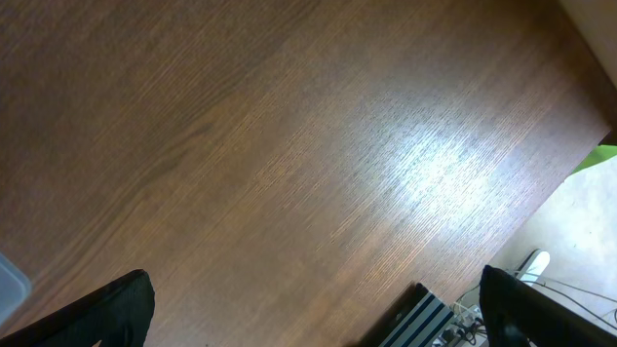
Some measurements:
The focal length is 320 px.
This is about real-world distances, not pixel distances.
Query: Measure how far point (457, 117) and point (313, 132) are from each other. Round it.
Result: 18 cm.
Query: Find the distance between point (329, 147) and the camera. Round it.
Result: 35 cm.
Query: How far does point (185, 122) lie from the point of view of this shot? Round it.
Result: 32 cm.
Query: Please report the distance between the lens and point (432, 314). Round it.
Result: 40 cm.
Query: In this picture, how far from the camera is point (38, 183)? Round it.
Result: 30 cm.
